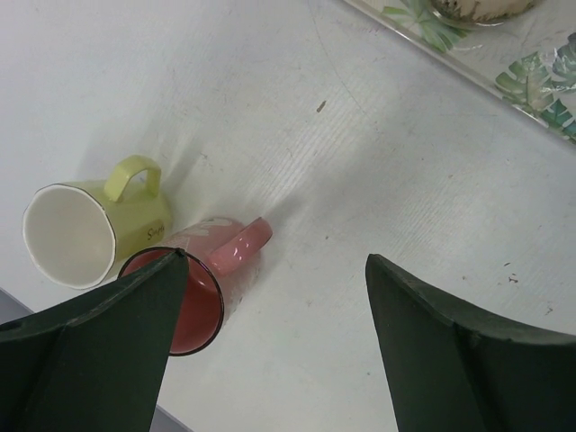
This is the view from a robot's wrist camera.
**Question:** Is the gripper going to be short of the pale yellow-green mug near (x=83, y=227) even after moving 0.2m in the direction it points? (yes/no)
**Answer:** no

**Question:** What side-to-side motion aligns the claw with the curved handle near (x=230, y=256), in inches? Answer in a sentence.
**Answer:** The horizontal offset in the image from the tool tip to the curved handle near (x=230, y=256) is 1.4in left.

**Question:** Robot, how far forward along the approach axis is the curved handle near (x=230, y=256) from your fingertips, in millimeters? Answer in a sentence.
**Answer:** Projected onto the approach axis, the distance from the fingertips to the curved handle near (x=230, y=256) comes to 59mm.

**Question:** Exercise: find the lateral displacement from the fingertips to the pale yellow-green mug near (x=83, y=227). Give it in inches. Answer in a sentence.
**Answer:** For the fingers to line up with the pale yellow-green mug near (x=83, y=227), the hand should shift 6.5in left.

